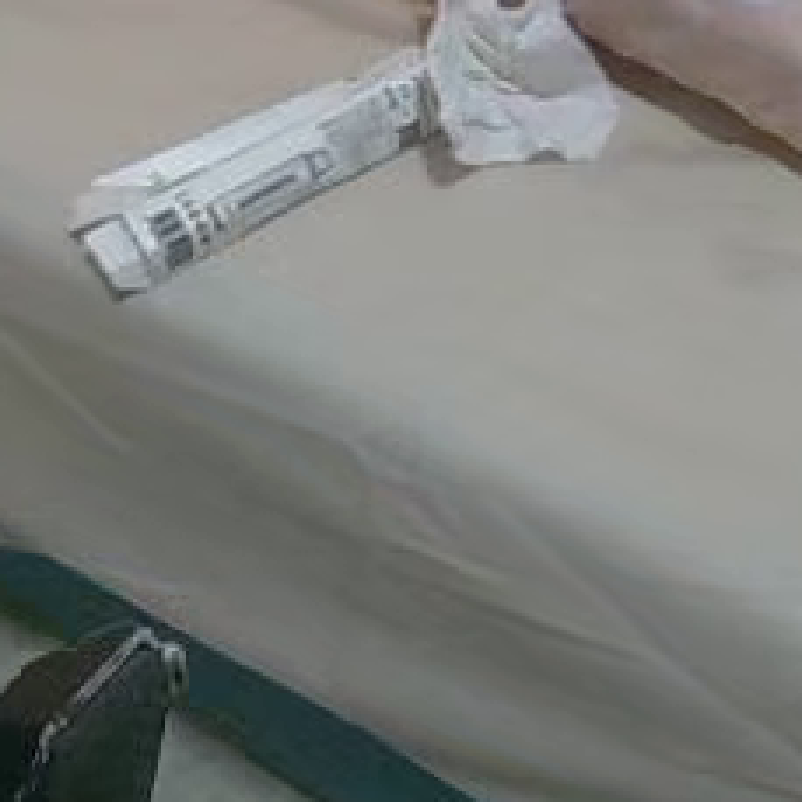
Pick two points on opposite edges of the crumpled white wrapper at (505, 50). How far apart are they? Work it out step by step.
Actual size ≈ 5.6 cm
Edges: (429, 50), (590, 50)
Apparent size = 590 - 429 = 161 px
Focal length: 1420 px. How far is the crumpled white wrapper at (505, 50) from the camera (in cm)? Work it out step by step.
Depth = focal length × actual size / apparent size = 1420 × 5.6 / 161 = 49.4 cm
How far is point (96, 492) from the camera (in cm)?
52.3
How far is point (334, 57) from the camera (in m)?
0.504
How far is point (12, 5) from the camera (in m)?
0.507
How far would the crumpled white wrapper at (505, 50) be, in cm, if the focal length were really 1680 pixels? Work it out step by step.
Depth = focal length × actual size / apparent size = 1680 × 5.6 / 161 = 58.4 cm
